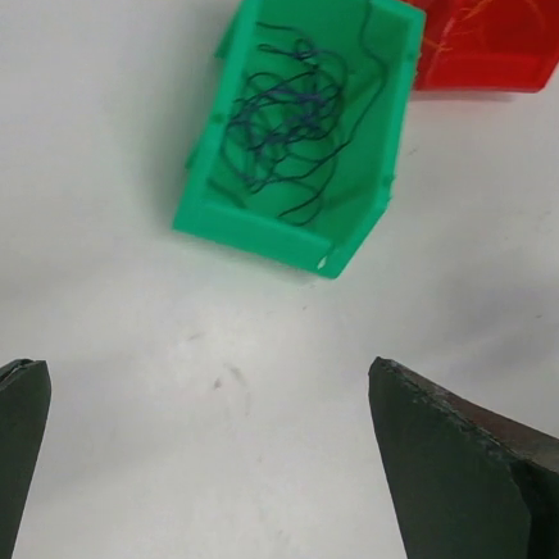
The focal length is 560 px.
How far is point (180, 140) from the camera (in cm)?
38.8
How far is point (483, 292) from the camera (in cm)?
44.2
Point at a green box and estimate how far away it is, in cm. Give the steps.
Location: (226, 214)
Opposite edges: (215, 96), (398, 146)
Size in pixels = √((398 − 215)² + (146 − 96)²) = 190 px
True size ≈ 11.9 cm
Distance = focal length × true size / size in pixels = 560 × 11.9 / 190 = 35.1 cm
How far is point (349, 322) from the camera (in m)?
0.41
